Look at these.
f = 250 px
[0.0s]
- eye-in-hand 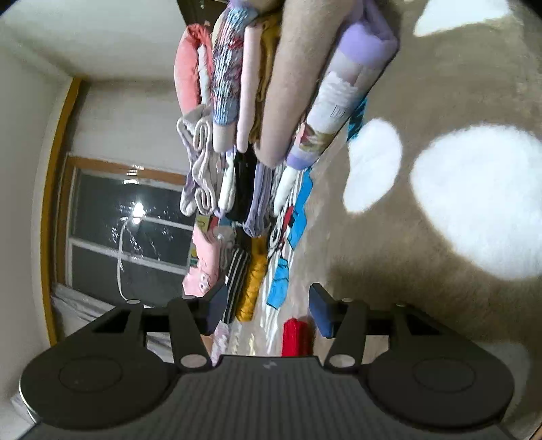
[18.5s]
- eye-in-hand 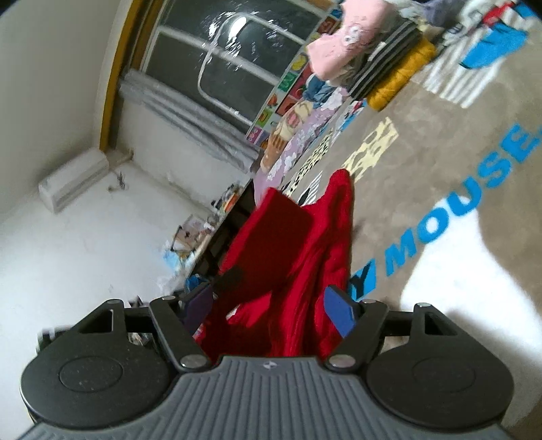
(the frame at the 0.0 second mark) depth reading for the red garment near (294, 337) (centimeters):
18
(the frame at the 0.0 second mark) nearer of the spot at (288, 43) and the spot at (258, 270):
spot at (288, 43)
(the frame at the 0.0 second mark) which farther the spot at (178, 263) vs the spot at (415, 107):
spot at (178, 263)
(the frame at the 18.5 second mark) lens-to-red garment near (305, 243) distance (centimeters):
27
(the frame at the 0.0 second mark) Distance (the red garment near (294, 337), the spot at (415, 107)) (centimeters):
18
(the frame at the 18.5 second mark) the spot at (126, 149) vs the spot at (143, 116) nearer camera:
spot at (143, 116)
